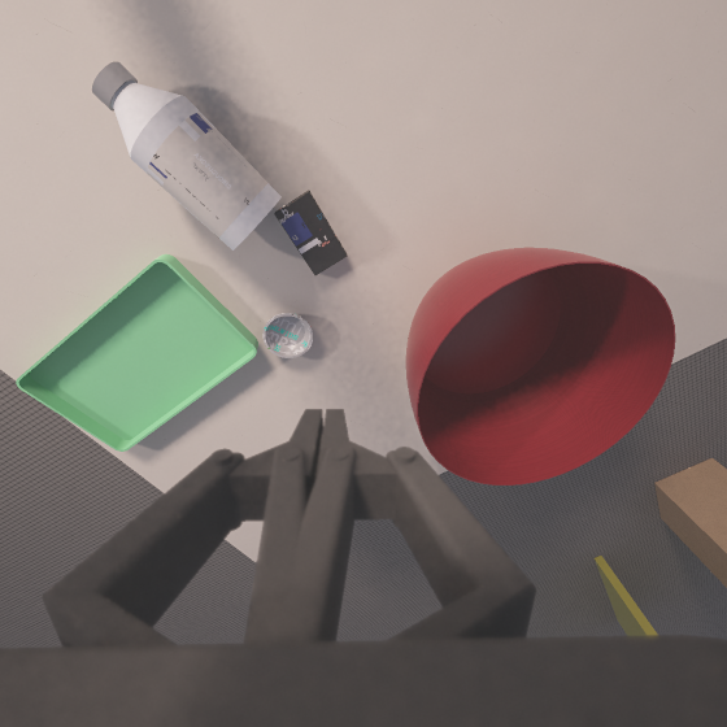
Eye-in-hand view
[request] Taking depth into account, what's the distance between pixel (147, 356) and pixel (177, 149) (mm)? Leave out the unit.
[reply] 231
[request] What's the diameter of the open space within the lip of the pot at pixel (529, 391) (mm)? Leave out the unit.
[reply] 234
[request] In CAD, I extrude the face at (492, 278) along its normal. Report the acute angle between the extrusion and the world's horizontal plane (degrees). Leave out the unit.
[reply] 2
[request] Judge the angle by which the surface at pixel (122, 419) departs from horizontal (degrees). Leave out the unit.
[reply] 0
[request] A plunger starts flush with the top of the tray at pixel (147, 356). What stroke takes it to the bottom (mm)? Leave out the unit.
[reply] 18
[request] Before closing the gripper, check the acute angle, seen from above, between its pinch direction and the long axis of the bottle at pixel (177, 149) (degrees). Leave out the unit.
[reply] 48
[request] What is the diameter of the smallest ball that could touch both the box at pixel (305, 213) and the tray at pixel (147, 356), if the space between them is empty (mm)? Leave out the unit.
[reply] 100
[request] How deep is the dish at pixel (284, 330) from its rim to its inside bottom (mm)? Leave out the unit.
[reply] 13
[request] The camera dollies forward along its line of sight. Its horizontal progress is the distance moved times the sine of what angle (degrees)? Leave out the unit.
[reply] 31
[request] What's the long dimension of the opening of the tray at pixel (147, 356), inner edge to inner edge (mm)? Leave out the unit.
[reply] 219
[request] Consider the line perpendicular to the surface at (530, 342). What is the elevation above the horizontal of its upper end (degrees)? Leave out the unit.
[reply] 90
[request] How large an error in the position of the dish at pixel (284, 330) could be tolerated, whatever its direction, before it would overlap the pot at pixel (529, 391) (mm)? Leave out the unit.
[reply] 104
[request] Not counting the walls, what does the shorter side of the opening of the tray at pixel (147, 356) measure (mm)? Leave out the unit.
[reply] 129
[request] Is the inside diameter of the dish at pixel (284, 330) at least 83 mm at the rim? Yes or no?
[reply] No
